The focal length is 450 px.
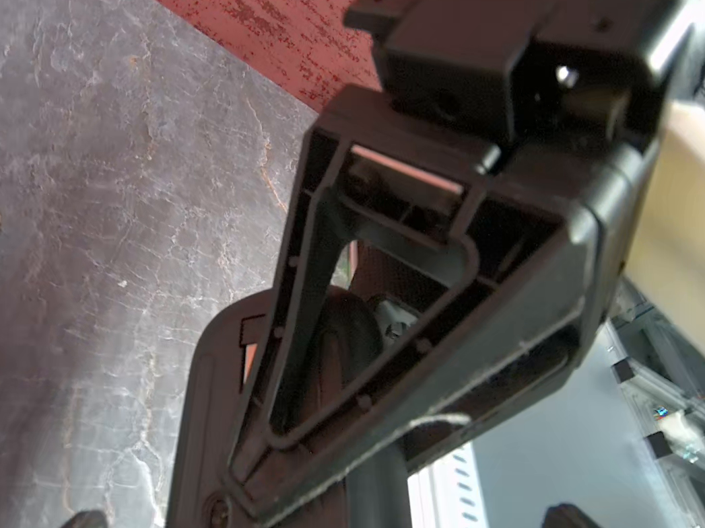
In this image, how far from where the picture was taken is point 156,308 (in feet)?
0.978

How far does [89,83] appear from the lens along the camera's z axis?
381mm

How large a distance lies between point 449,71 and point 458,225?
1.09 inches

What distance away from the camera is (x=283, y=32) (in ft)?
1.994

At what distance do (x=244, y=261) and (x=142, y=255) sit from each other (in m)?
0.083

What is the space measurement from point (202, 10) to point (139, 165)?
0.325 meters

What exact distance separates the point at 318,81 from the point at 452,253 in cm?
61.9

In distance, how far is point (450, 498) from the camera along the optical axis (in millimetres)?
361

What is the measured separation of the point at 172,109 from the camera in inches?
16.92

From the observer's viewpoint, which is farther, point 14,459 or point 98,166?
point 98,166

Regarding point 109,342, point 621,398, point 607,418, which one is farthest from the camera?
point 621,398

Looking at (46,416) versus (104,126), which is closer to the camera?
(46,416)

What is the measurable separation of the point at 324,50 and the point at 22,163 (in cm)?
43.2

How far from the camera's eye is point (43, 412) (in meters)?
0.223

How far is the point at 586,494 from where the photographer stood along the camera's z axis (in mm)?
486

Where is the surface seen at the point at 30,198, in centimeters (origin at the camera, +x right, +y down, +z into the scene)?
(-21.2, -4.1, 28.6)

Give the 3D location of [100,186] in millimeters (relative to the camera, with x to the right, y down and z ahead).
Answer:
(-187, -54, 326)

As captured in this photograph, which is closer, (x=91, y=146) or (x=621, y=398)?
(x=91, y=146)

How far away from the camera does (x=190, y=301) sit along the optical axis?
31.7 cm

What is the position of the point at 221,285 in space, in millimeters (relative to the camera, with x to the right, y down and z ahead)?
(-102, 15, 344)

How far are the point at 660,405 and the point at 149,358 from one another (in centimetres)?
79.6

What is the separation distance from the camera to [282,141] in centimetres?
52.0

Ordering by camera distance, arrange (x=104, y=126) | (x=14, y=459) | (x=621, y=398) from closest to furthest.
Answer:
(x=14, y=459) < (x=104, y=126) < (x=621, y=398)
